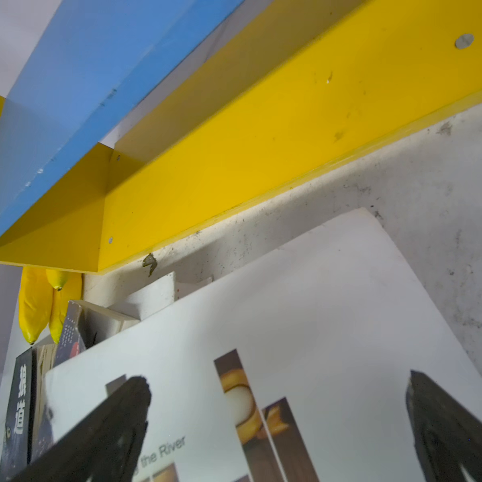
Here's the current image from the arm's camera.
Relative to the gripper, how far over to the left or right is the yellow banana at pixel (35,293) in centimetres? No need to be exact. Answer: 33 left
How much more forward travel do the fingers need to be level with the yellow banana at pixel (35,293) in centimetres? No need to be exact. Leave out the unit. Answer: 23
